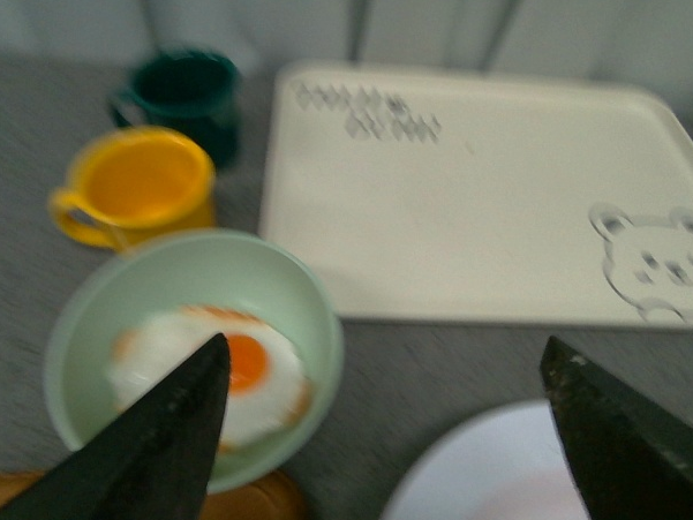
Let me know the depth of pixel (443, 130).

Approximately 17.1 in.

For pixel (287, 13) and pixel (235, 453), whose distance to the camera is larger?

Pixel (287, 13).

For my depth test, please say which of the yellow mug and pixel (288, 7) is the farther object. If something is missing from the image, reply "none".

Pixel (288, 7).

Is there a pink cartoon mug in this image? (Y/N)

N.

